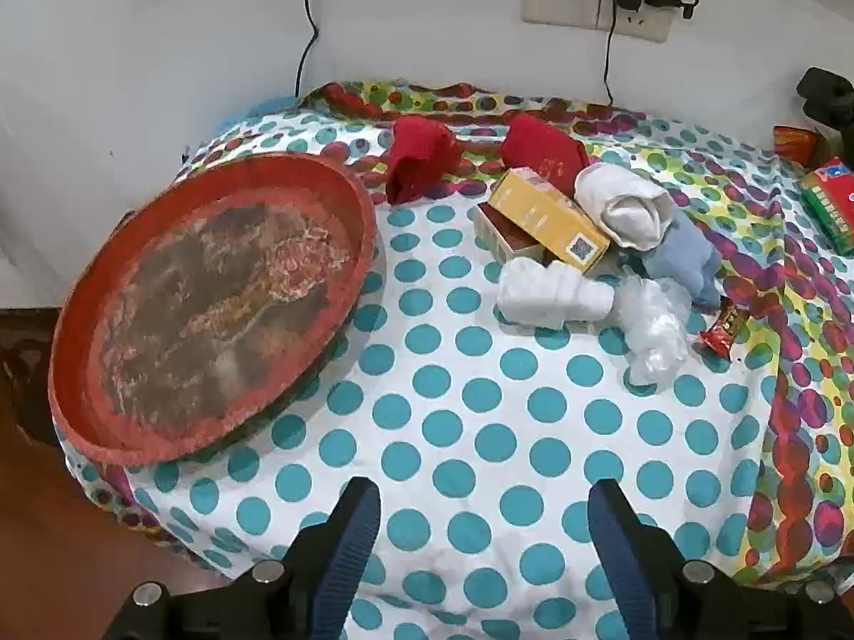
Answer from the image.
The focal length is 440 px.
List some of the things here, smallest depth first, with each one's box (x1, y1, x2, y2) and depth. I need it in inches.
- clear plastic bag: [611, 269, 692, 386]; 10.1 in
- white cloth roll: [498, 258, 614, 330]; 10.5 in
- red snack wrapper: [698, 298, 749, 358]; 10.7 in
- white cloth roll: [575, 162, 675, 251]; 10.8 in
- yellow cardboard box: [489, 168, 610, 272]; 11.1 in
- blue cloth: [641, 208, 722, 308]; 11.4 in
- red round tray: [48, 154, 375, 466]; 12.4 in
- red cloth: [386, 115, 462, 204]; 12.8 in
- red cloth: [501, 113, 589, 198]; 13.8 in
- red snack wrapper: [773, 125, 821, 167]; 16.8 in

